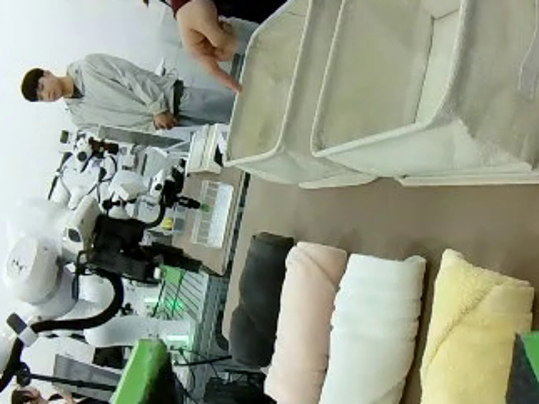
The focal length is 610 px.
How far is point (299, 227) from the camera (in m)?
0.956
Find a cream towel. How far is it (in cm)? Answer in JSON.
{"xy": [312, 266], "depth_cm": 73.0}
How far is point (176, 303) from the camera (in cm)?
245.1
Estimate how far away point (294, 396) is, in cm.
72.3
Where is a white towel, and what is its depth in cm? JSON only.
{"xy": [379, 297], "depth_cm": 57.3}
